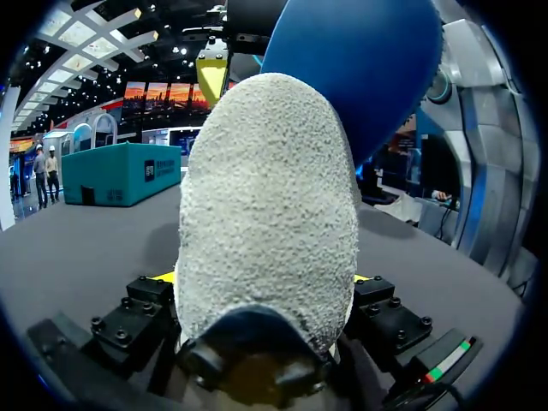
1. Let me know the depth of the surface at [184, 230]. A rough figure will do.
50 mm
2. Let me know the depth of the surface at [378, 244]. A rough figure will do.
225 mm
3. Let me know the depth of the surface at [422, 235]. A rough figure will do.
252 mm
